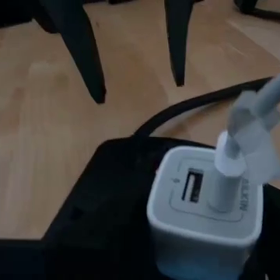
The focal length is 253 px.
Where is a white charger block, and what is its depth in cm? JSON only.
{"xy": [204, 206], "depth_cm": 7.3}
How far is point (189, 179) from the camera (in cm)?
7.9
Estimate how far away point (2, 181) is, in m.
0.176
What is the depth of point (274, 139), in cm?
19.2
